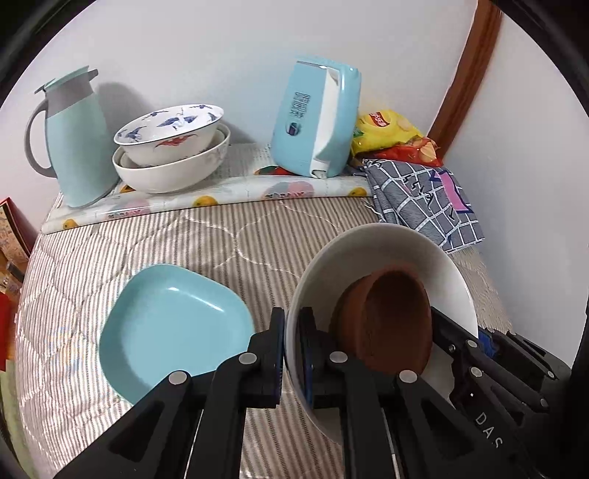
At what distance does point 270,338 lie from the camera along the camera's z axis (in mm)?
89

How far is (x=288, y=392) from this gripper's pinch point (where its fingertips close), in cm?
11.8

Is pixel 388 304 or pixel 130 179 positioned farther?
pixel 130 179

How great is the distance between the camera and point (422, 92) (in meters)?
0.403

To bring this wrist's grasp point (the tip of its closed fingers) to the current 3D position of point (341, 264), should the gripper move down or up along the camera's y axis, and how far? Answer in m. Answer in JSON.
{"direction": "up", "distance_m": 0.030}

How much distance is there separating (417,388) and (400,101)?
0.618 meters

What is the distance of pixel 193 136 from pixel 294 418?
348 millimetres

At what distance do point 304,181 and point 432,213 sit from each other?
9.51 inches

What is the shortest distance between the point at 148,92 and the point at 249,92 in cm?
20.0

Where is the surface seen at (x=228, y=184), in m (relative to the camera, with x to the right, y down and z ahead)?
(-0.095, -0.108, 0.320)

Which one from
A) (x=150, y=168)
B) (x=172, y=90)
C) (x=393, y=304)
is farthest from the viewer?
(x=172, y=90)

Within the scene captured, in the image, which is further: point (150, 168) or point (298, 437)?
point (150, 168)

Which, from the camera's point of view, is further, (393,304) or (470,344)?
(393,304)

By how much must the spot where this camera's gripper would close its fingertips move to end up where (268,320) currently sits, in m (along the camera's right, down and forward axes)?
(-0.024, 0.034, 0.106)

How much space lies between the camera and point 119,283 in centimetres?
22.2

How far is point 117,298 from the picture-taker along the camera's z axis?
0.171 metres

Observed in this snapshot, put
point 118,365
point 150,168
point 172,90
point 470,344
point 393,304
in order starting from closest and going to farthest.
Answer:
point 470,344, point 393,304, point 118,365, point 150,168, point 172,90

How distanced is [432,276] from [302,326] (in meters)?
0.098

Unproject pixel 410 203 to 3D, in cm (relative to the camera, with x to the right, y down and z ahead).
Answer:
(18.2, -8.1, 30.5)

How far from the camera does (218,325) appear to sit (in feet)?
0.676

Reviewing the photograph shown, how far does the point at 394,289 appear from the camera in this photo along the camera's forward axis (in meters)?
0.124

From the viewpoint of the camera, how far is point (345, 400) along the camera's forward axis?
0.192 feet

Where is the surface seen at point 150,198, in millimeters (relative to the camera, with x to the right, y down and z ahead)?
(-209, -85, 280)

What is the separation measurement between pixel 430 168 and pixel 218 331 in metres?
0.459

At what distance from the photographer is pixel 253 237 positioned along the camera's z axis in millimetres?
295

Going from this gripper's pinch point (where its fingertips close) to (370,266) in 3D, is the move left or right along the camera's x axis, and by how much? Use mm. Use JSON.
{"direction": "right", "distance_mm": 50}

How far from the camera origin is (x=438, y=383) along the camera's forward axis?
10.6 centimetres
